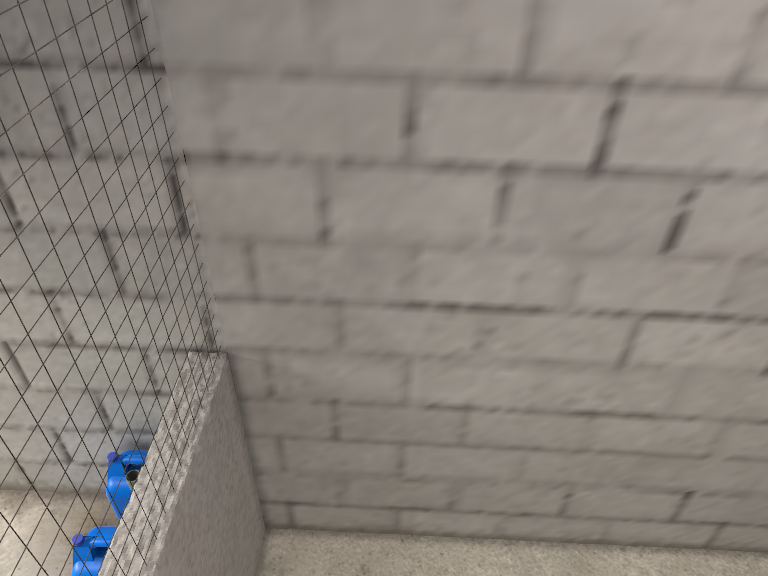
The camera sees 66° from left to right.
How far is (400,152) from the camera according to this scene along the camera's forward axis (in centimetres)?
130.2

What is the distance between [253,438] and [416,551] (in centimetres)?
84.3

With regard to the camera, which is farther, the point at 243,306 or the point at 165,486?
the point at 243,306

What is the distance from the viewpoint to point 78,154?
1.340 metres

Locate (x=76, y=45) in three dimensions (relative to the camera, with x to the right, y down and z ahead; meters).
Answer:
(-0.616, -0.485, 1.180)

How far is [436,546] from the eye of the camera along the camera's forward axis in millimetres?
2342

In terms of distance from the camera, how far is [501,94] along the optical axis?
47.61 inches

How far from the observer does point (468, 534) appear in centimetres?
235.7

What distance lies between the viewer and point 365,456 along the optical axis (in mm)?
2044

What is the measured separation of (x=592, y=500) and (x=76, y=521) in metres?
1.906

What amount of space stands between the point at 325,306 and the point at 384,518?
111.4 cm

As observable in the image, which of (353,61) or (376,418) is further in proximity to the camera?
(376,418)

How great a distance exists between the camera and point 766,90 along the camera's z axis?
46.40 inches

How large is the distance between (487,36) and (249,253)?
0.763 metres

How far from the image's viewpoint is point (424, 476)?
2107mm

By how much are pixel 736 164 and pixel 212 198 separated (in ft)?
3.880

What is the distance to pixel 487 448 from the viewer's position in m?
1.982

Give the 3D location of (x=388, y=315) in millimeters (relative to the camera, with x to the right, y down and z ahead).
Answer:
(12, 75, 1615)

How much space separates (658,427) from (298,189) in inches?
53.60

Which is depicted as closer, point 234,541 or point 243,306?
point 243,306

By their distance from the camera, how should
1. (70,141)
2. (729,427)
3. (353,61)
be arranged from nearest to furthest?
(353,61) < (70,141) < (729,427)

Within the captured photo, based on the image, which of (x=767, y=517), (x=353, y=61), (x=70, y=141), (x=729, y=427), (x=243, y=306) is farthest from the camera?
(x=767, y=517)

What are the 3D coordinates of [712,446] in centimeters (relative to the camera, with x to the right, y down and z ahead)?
(107.3, 51.8, 192.5)
